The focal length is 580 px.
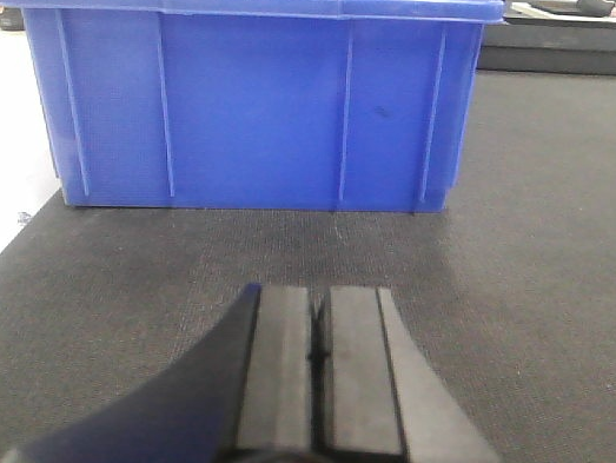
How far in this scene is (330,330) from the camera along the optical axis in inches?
3.87

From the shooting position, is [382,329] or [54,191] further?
[54,191]

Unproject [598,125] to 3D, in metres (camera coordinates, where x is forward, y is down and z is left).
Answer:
(0.755, -0.138, -0.377)

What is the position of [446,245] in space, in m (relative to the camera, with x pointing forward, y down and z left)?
(0.438, 0.010, -0.104)

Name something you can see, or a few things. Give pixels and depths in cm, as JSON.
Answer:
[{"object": "blue bin", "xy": [249, 86], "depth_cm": 42.4}]

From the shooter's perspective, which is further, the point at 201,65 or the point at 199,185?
the point at 199,185

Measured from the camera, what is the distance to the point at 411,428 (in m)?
0.076

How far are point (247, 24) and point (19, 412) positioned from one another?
276 millimetres

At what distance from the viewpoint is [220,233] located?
43.4cm

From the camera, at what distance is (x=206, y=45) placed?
1.325 ft

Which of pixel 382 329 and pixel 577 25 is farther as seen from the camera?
pixel 577 25

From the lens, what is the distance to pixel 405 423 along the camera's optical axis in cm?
7.7

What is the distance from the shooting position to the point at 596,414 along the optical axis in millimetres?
292

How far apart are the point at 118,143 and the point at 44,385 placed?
0.208 meters

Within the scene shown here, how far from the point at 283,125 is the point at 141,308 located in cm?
17.8

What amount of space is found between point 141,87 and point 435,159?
23.6 cm

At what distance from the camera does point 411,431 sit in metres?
0.075

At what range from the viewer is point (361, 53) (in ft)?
1.386
